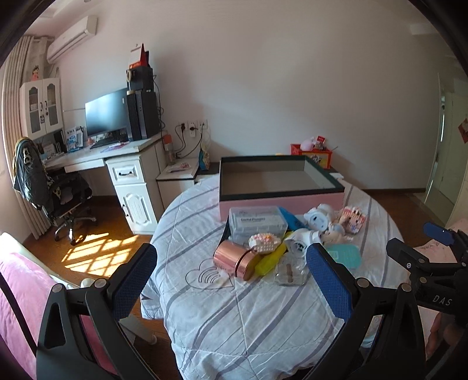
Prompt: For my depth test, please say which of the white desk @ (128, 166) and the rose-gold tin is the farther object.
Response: the white desk

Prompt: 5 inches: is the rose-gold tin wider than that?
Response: no

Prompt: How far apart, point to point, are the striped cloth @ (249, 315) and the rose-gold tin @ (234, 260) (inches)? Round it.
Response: approx. 3 inches

